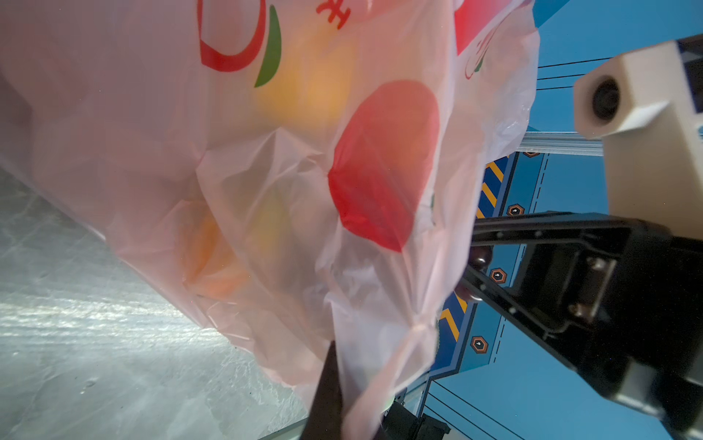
Seen from the camera, pixel (163,304) lies at a depth of six inches.
As far as I can tell, pixel (90,349) is six inches from the camera.
Pixel (129,213) appears at a camera distance of five inches.
Pixel (173,409) appears at a camera distance of seven inches.
The camera's distance to pixel (54,246) comes out to five inches.
Out of pixel (537,313) and pixel (170,323), closest to the camera is pixel (537,313).
